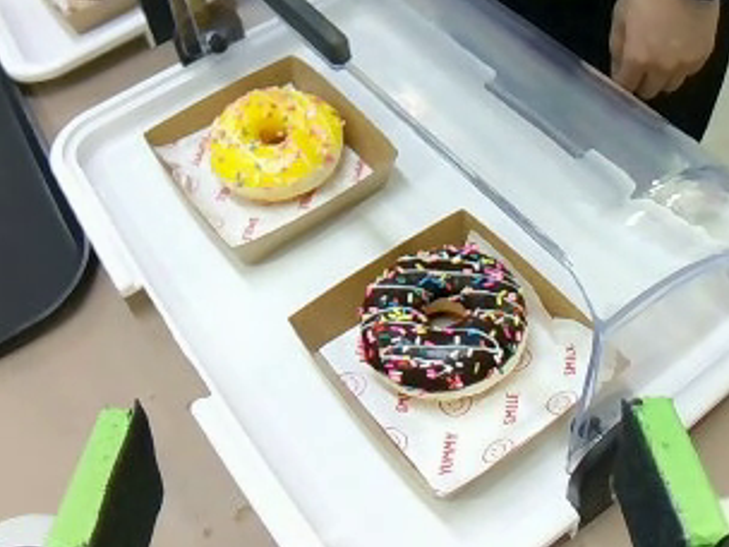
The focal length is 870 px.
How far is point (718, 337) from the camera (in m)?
0.45
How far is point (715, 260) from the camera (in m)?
0.35
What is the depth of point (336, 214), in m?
0.57
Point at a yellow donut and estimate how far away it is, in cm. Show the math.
Location: (279, 140)
Edges: (209, 143), (341, 143)
Size in the image = 341 - 209 = 132 px
Real size ≈ 9.2 cm
Distance = focal length × real size / size in the image = 870 × 9.2 / 132 = 60.6 cm
